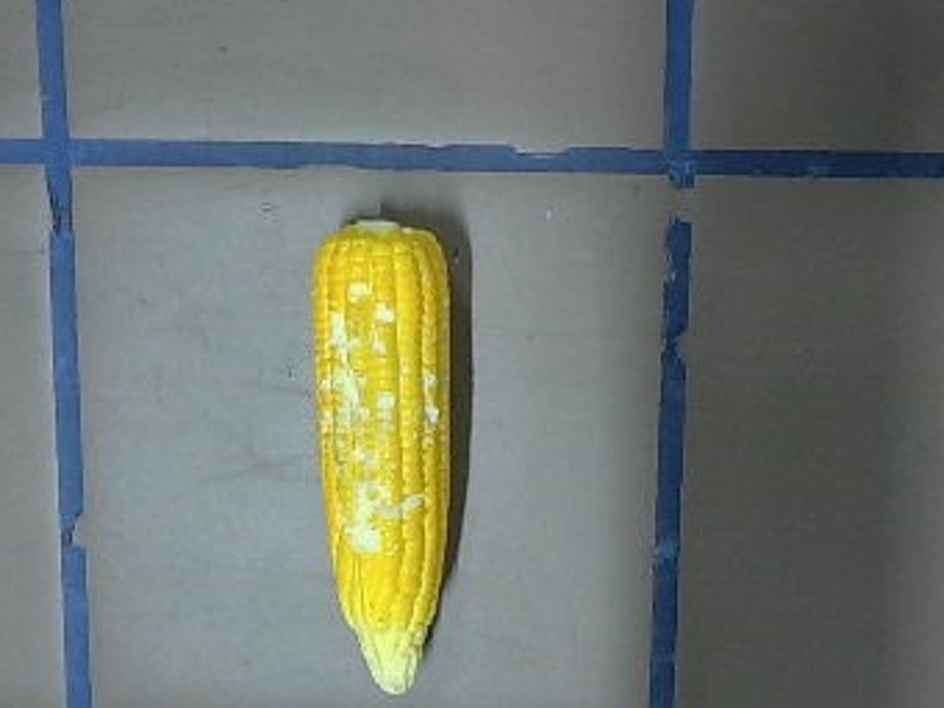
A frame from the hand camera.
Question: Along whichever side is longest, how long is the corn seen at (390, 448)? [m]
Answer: 0.19m end to end.

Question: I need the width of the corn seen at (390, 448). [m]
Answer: It measures about 0.05m.

